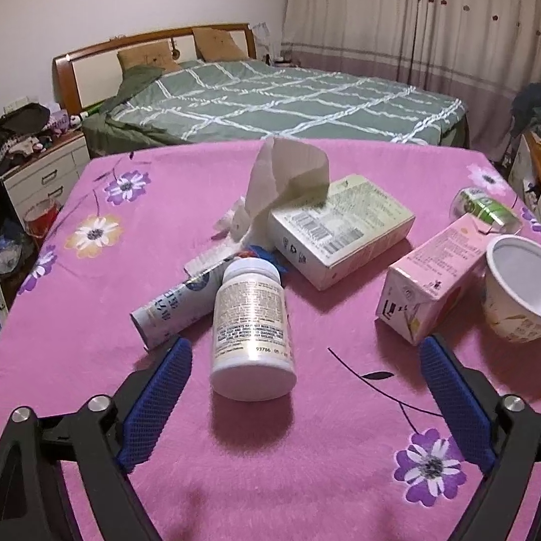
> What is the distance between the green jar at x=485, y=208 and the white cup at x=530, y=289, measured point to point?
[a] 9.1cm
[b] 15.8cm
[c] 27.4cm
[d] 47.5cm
[a] 9.1cm
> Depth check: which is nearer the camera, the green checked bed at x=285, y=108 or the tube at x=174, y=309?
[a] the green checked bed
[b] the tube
[b] the tube
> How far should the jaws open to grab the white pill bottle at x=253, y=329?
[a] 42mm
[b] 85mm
[a] 42mm
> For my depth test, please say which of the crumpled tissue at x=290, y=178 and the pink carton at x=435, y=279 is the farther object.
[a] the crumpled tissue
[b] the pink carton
[a] the crumpled tissue
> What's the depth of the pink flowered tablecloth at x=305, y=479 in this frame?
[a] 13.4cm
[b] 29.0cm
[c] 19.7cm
[a] 13.4cm
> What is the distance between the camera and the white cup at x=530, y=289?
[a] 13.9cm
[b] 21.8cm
[b] 21.8cm
